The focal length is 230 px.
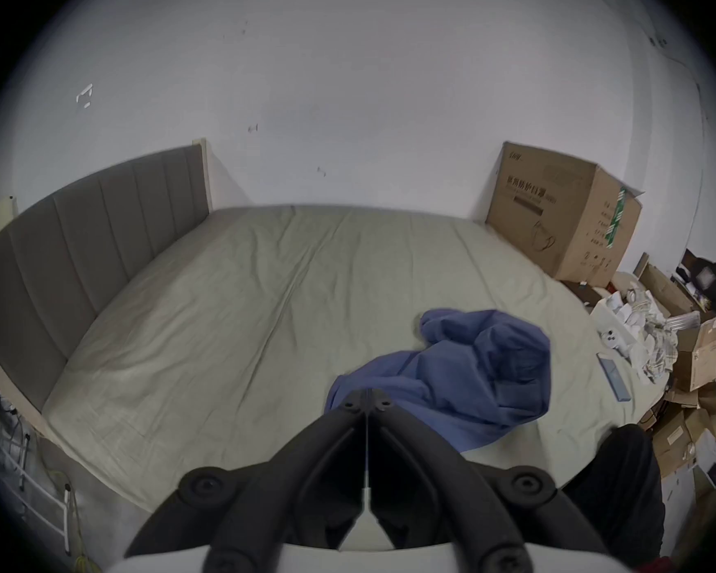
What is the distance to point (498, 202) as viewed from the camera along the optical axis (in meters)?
1.057

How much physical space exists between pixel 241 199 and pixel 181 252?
20.46 inches

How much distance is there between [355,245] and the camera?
0.714m

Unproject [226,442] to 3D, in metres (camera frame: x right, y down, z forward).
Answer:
(-0.172, 0.200, 0.225)

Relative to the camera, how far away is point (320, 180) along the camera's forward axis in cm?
102.9

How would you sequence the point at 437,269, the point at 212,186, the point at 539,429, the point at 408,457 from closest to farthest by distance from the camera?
the point at 408,457
the point at 539,429
the point at 437,269
the point at 212,186

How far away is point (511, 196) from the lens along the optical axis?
3.117ft

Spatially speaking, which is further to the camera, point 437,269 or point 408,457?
point 437,269

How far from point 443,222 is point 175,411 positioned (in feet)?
3.791

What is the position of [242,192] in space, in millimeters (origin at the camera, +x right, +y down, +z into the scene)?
(-576, -472, 1015)

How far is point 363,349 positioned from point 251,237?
57.1cm

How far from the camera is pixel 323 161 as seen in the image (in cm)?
97.8

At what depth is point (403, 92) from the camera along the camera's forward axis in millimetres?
802

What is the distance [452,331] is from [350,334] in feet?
0.586

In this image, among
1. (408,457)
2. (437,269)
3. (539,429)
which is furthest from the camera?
(437,269)

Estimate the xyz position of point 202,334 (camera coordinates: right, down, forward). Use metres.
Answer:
(-0.293, 0.087, 0.371)

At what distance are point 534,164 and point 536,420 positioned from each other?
1.051m

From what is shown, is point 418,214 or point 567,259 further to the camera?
point 418,214

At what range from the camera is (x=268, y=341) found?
0.376 m

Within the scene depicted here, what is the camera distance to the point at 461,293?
0.542 metres

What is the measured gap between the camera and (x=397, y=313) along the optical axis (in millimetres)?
464

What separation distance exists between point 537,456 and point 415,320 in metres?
0.336

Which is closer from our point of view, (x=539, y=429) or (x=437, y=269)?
(x=539, y=429)
